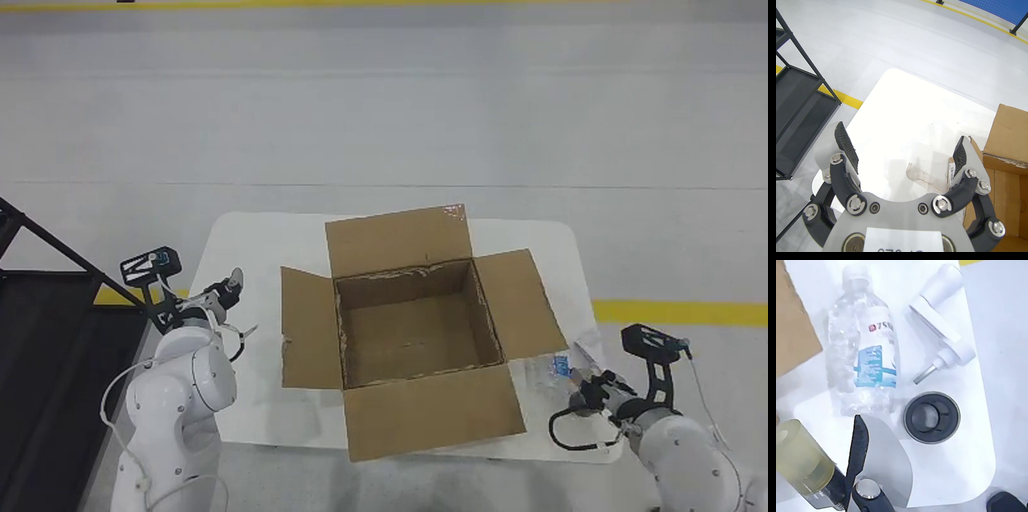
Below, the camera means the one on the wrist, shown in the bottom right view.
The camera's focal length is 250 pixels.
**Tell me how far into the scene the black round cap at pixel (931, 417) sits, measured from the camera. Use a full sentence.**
The black round cap at pixel (931, 417) has a depth from the camera of 26.5 cm.

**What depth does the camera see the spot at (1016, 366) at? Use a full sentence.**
In this image, the depth of the spot at (1016, 366) is roughly 96.5 cm.

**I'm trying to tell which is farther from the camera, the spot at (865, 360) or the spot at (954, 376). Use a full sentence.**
Looking at the spot at (865, 360) and the spot at (954, 376), the one further back is the spot at (954, 376).

